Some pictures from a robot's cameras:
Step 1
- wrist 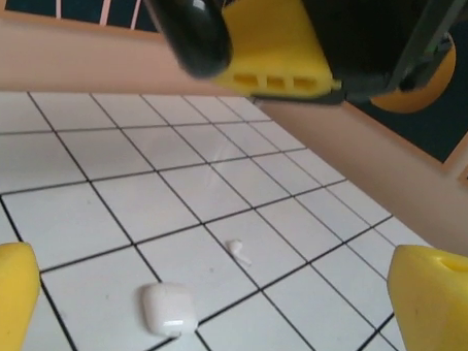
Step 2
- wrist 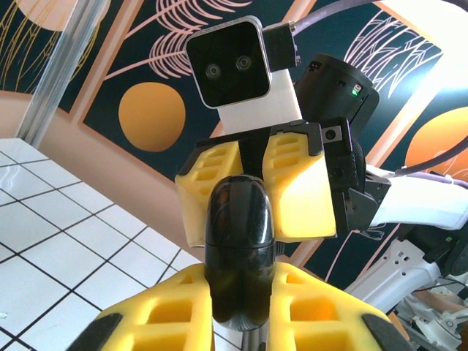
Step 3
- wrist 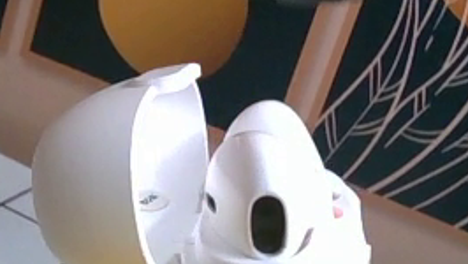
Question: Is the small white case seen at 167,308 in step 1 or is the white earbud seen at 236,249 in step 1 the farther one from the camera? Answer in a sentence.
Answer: The white earbud is the more distant one.

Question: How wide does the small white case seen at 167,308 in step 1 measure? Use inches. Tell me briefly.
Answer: Somewhere near 1.7 in.

